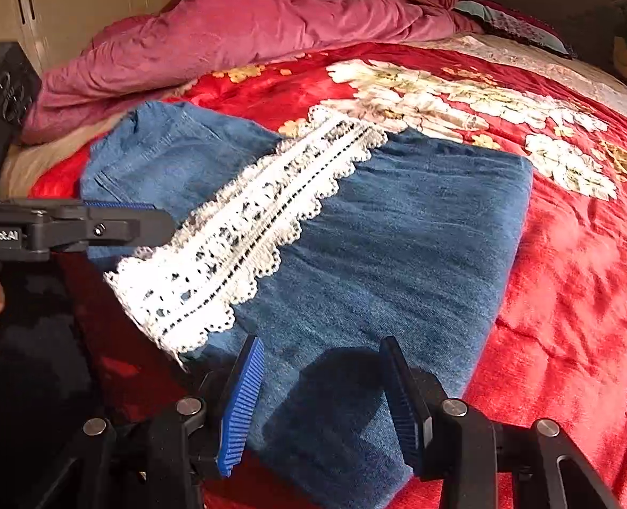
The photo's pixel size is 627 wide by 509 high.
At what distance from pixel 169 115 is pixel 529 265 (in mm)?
306

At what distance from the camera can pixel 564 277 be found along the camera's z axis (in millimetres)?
148

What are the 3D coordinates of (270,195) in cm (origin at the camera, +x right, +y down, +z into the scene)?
(-2.5, -3.4, 18.7)

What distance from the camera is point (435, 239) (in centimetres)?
15.2

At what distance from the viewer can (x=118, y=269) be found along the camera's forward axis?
5.62 inches

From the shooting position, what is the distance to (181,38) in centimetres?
42.8

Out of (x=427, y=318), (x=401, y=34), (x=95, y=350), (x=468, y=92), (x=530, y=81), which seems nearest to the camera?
(x=427, y=318)

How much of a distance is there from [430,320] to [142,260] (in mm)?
143

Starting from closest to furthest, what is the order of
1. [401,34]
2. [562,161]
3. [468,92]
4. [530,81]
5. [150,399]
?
[150,399] → [562,161] → [468,92] → [530,81] → [401,34]

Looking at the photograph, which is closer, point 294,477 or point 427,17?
point 294,477

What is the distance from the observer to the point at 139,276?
147 millimetres

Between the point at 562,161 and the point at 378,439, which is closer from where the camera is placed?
the point at 378,439

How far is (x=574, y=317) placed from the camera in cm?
13.3

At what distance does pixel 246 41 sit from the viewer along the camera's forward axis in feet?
1.611

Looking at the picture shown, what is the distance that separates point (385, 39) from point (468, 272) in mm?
814

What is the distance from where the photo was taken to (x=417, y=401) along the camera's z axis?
78 millimetres

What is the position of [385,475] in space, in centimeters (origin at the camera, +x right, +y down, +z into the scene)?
(2.6, 7.9, 9.6)

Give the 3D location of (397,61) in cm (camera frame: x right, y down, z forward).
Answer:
(13.3, -31.2, 45.0)

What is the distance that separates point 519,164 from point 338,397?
0.182m

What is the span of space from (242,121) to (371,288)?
20.8 cm

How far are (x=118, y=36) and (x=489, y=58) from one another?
33.44 inches

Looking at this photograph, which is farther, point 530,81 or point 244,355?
point 530,81

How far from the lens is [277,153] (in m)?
0.211
